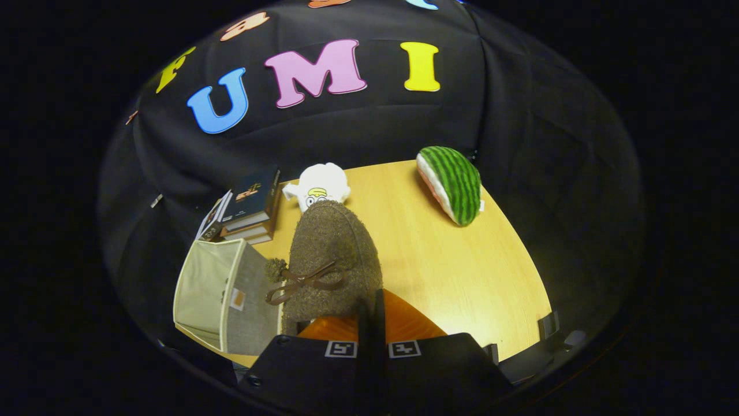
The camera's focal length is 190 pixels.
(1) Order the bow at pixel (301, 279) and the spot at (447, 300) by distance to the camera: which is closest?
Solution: The bow at pixel (301, 279).
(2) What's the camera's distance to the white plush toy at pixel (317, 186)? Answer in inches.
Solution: 19.7 in.
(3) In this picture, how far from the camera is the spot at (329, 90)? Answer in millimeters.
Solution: 556 mm.
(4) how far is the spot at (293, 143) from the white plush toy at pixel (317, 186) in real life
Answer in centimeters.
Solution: 36.8 cm.
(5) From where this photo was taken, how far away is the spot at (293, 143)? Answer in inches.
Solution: 27.2 in.
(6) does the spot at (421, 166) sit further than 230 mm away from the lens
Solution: Yes.
